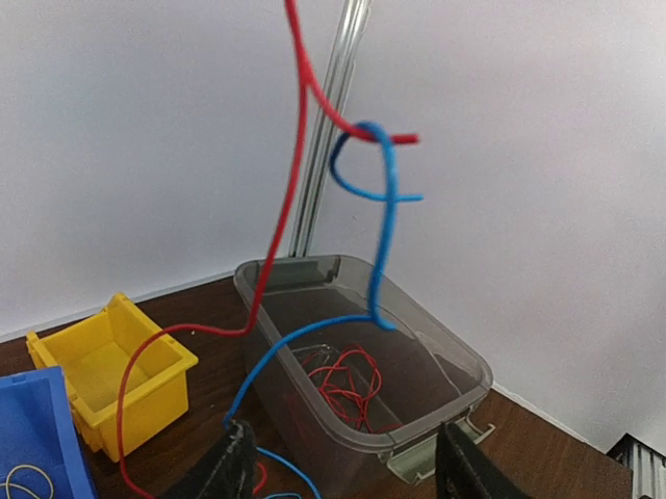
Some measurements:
Depth of pixel (418, 318) from the viewer, in mm?

357 mm

Let me know the depth of pixel (315, 382). I need it in mm.

401 mm

What's the z-distance of pixel (529, 128) from the camera, in mm?

407 mm

Tell me the distance between the camera and pixel (69, 228). I need it in mm.

354 mm

If you measured straight from pixel (529, 128) to pixel (418, 318) with a ruler, what would you get, in mm?

301 mm

Is pixel (73, 205) less than 200 mm away from where the picture was taken?

no

Compare the depth of pixel (565, 86) and pixel (109, 421); which is closer to the camera?

pixel (109, 421)

